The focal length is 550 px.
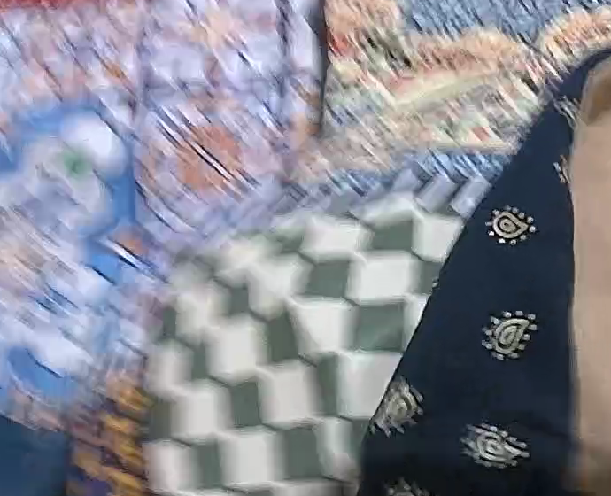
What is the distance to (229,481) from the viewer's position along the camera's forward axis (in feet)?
0.440

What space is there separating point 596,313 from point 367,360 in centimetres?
5.6

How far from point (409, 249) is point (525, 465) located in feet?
0.214

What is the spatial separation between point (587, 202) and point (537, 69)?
7.8 centimetres

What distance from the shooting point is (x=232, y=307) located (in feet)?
0.509

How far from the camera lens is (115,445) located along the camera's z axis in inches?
6.74

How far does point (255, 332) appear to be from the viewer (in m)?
0.146

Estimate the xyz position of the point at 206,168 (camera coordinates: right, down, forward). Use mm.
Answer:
(-44, -35, 236)

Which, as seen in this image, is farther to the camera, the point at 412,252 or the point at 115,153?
the point at 115,153

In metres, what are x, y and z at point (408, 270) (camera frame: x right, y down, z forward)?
(0.026, 0.006, 0.137)

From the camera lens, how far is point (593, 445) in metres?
0.096

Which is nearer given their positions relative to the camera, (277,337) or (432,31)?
(277,337)

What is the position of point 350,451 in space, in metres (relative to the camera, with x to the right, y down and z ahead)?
(0.009, 0.046, 0.118)

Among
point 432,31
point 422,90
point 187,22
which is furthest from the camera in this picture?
point 187,22

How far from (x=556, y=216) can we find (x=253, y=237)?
9.1 centimetres

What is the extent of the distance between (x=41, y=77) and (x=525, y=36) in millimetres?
221

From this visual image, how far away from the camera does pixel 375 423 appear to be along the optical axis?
0.366ft

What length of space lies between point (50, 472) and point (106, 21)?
0.683 ft

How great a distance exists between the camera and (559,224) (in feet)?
0.390

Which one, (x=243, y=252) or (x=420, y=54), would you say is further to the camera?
(x=420, y=54)

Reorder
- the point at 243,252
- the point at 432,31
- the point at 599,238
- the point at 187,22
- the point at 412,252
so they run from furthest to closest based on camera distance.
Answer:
the point at 187,22, the point at 432,31, the point at 243,252, the point at 412,252, the point at 599,238

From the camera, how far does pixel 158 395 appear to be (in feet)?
0.532

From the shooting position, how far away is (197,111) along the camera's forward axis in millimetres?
239
